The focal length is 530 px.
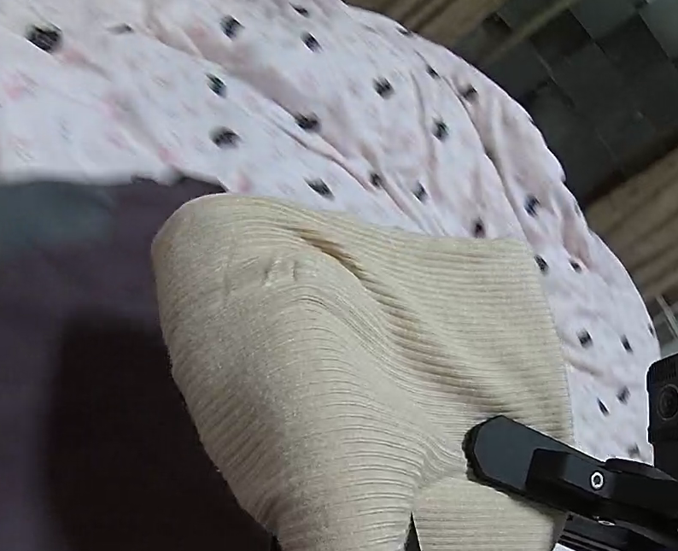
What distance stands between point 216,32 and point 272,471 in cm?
57.7

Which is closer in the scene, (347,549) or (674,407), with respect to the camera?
(347,549)

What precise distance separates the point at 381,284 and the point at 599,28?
2129 mm

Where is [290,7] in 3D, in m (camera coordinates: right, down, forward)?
(-0.067, -0.392, 0.687)

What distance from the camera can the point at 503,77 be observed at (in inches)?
75.79

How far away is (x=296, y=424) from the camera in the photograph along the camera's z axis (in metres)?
0.095

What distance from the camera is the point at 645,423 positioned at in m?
0.918

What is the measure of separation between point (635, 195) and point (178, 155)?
2077 mm

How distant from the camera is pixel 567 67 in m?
1.839

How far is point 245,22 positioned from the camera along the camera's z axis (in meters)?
0.586

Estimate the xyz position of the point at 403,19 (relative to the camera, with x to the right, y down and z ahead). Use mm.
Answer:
(229, -954, 1762)

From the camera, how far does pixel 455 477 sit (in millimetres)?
125

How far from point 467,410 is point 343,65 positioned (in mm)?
636

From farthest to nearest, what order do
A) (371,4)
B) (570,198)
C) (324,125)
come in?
(371,4)
(570,198)
(324,125)

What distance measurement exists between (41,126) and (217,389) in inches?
10.62

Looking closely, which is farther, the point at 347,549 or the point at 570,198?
the point at 570,198

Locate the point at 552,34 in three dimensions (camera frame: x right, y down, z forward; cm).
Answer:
(80.4, -97.9, 178.3)

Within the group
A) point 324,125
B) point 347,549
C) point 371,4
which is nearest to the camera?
point 347,549

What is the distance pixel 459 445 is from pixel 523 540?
3.3 cm

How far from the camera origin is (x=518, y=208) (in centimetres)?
83.5

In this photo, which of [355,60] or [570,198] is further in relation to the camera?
[570,198]

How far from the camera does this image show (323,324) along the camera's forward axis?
0.369 feet

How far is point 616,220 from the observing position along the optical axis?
79.42 inches
